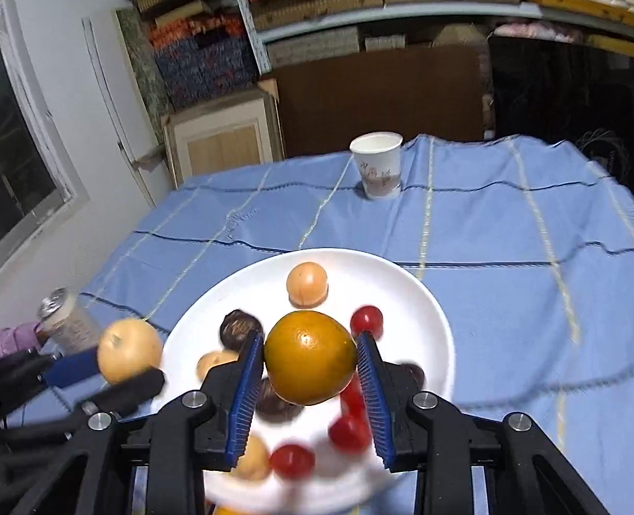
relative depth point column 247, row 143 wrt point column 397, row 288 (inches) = 41.1
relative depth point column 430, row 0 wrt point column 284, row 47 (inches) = -11.9
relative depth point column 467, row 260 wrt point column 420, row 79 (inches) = -28.2
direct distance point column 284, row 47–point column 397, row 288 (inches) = 50.2
